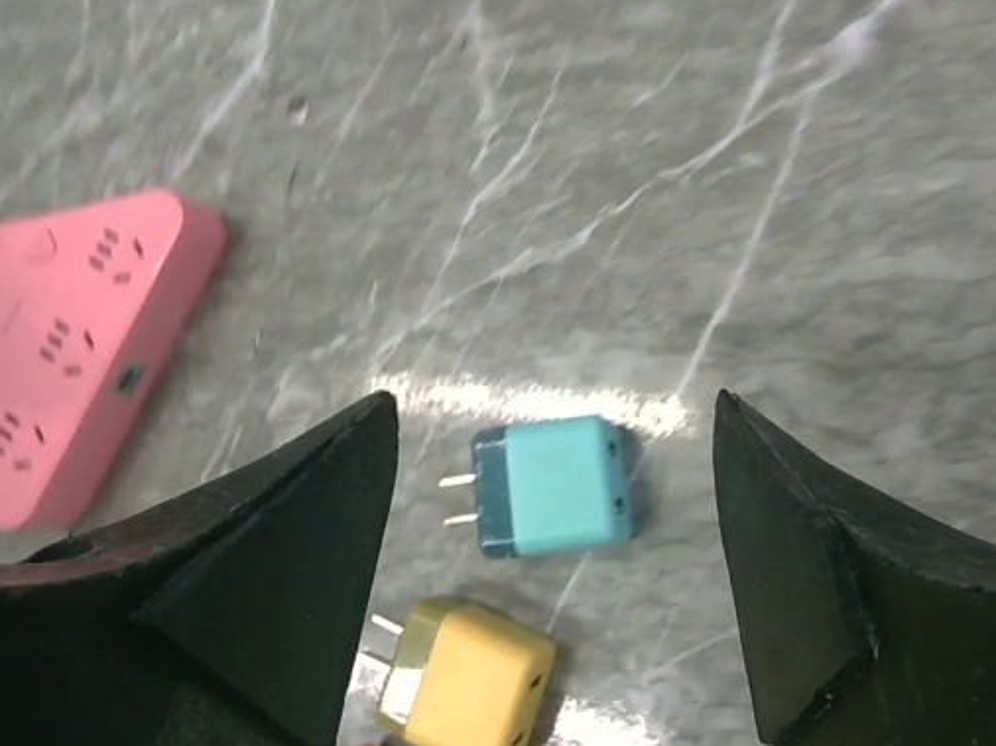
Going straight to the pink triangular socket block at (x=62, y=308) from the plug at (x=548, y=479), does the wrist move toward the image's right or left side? left
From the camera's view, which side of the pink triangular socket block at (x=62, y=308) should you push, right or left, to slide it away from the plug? right
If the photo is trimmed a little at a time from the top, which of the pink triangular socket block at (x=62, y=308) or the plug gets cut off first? the pink triangular socket block
